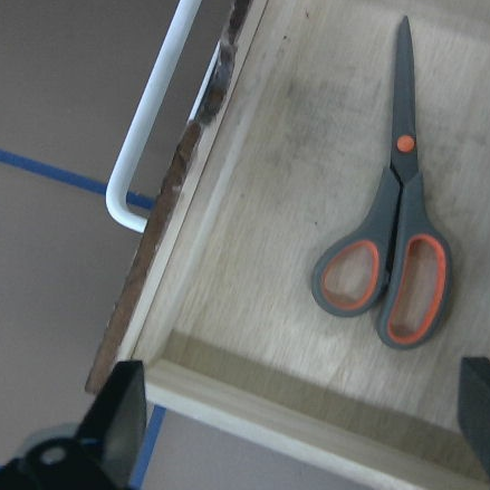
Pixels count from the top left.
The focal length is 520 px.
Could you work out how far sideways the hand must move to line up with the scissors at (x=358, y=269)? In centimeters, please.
Approximately 4.5 centimeters right.

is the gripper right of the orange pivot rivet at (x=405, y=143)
Nope.

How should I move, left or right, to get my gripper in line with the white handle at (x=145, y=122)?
Left, that's it.

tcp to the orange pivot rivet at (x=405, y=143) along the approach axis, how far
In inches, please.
Around 5.9 inches forward.

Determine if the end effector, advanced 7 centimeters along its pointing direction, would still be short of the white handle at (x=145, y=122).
Yep.

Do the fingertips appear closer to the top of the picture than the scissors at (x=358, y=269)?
Nope.

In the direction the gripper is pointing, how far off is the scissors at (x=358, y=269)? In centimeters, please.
14.0 centimeters ahead.

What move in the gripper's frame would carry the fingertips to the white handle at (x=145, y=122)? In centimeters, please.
Shift 7.5 centimeters left, 10.0 centimeters up and 13.5 centimeters forward.

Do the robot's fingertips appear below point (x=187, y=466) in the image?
Nope.

